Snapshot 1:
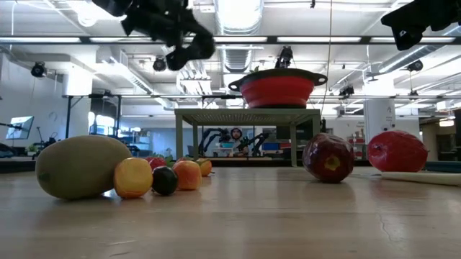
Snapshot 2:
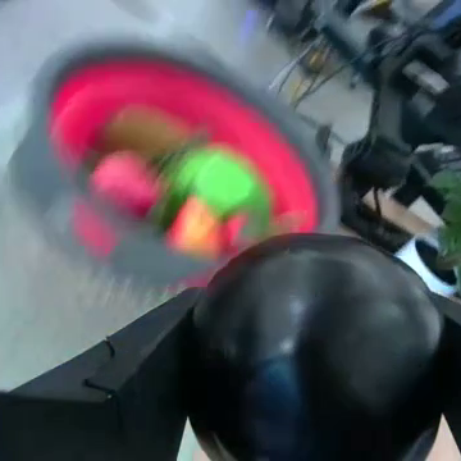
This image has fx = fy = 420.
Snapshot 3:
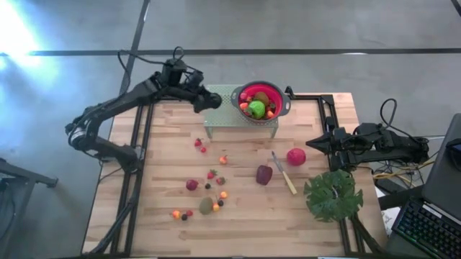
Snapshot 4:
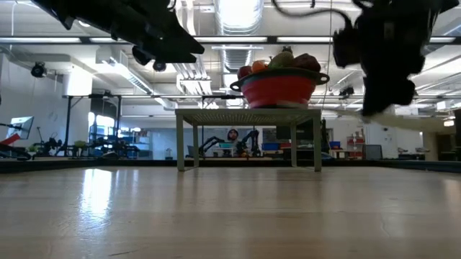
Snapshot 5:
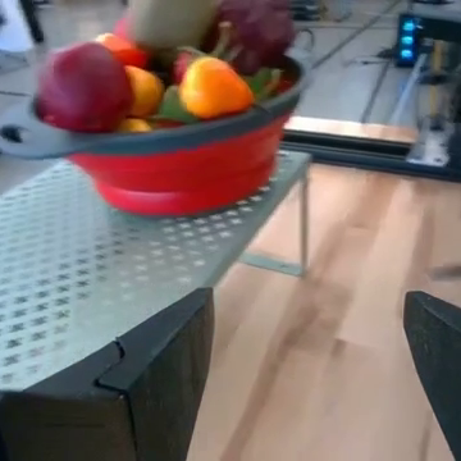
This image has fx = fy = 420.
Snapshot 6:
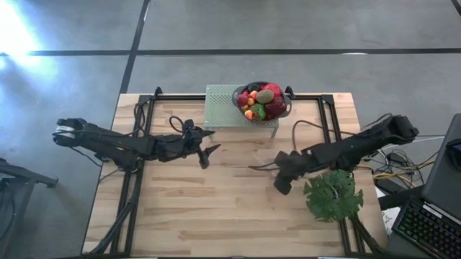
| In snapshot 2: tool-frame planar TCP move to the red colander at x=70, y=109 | Left 13.4 centimetres / up 4.1 centimetres. |
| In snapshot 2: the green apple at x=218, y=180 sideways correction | Left 4.3 centimetres. |
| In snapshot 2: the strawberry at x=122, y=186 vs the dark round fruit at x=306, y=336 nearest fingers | The dark round fruit. |
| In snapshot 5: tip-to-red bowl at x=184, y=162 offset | Left 6.1 centimetres / up 1.3 centimetres / forward 14.0 centimetres. |
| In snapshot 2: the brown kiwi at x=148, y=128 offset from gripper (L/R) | Left 9.3 centimetres. |
